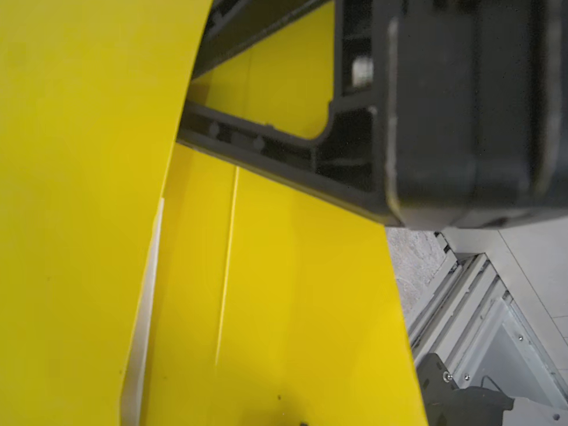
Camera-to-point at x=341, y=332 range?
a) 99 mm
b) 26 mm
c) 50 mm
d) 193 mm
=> a
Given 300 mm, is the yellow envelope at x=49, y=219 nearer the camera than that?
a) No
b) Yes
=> b
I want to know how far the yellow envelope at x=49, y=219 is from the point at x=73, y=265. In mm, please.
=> 17 mm
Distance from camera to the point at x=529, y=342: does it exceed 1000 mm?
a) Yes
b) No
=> b
